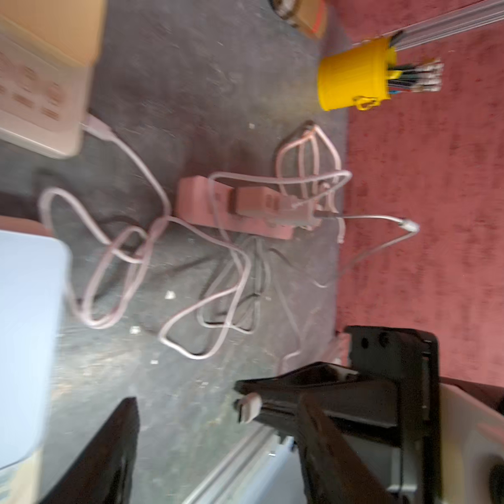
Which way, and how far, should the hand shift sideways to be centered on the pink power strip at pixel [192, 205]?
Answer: Left: 2.2cm
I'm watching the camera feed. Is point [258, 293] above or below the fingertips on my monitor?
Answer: Above
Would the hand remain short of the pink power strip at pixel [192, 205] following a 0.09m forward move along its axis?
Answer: Yes
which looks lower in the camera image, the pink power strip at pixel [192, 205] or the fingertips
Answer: The fingertips
